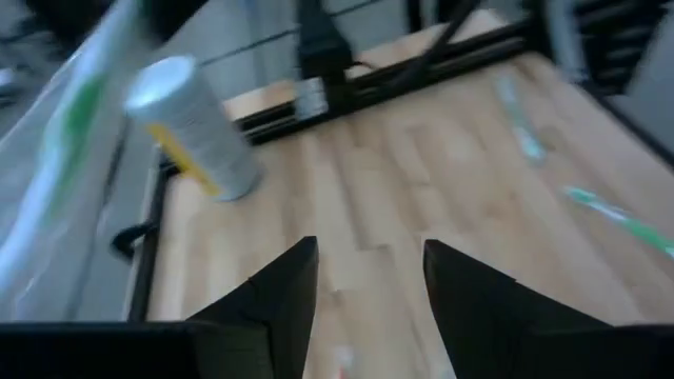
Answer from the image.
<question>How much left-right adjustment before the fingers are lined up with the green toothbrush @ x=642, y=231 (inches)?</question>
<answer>From here, 13in right.</answer>
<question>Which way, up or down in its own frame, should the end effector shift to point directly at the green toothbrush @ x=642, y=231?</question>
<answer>Move the gripper down.</answer>
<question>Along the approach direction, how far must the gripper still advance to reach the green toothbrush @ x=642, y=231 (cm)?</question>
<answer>25cm.</answer>
